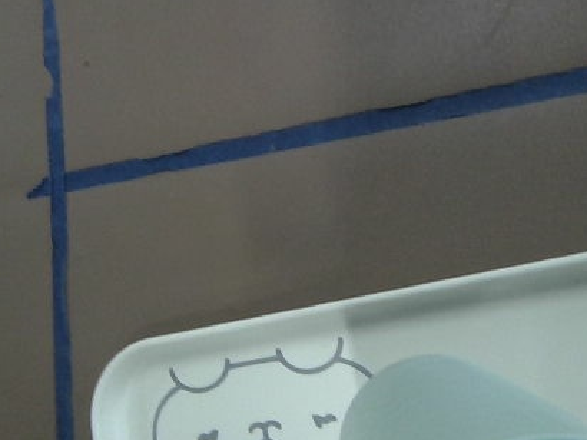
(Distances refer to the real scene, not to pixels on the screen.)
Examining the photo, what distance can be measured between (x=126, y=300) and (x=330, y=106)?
126 millimetres

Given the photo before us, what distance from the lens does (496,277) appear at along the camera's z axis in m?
0.244

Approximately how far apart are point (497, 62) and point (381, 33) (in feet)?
0.160

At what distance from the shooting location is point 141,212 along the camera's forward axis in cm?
30.3

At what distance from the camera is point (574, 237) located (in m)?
0.241

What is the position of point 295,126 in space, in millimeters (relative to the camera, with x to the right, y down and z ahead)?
(1, -40, 282)

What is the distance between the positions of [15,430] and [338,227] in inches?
7.26

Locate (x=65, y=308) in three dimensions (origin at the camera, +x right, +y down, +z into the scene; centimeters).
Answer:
(-10.8, 4.2, 31.2)

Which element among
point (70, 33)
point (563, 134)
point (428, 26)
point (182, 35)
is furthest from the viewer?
point (70, 33)

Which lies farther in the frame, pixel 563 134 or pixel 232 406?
pixel 232 406

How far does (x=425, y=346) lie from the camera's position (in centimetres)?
25.2

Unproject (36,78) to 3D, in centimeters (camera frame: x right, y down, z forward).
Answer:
(-13.0, -7.2, 33.2)

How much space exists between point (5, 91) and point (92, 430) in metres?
0.176

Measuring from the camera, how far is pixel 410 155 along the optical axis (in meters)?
0.264

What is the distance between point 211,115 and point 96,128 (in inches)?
2.42

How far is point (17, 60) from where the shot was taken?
0.337m

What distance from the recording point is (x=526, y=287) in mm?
242

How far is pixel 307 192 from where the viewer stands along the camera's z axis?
0.908ft

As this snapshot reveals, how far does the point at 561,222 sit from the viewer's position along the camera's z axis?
0.796 ft

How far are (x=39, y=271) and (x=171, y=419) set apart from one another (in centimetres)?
9.9

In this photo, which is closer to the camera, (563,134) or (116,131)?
(563,134)

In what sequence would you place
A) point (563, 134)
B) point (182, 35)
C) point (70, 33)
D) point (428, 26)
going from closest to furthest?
point (563, 134), point (428, 26), point (182, 35), point (70, 33)

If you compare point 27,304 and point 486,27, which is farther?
point 27,304
